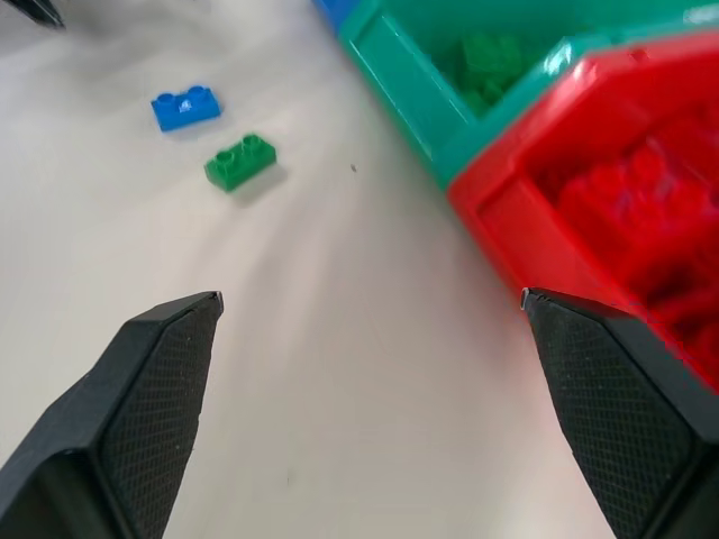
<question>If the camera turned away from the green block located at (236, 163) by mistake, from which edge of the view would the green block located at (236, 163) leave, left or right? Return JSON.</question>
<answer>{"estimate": "left"}</answer>
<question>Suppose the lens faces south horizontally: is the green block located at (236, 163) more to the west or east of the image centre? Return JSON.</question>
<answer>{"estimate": "east"}</answer>
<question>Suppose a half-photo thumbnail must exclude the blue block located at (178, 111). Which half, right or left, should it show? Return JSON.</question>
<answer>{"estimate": "right"}</answer>
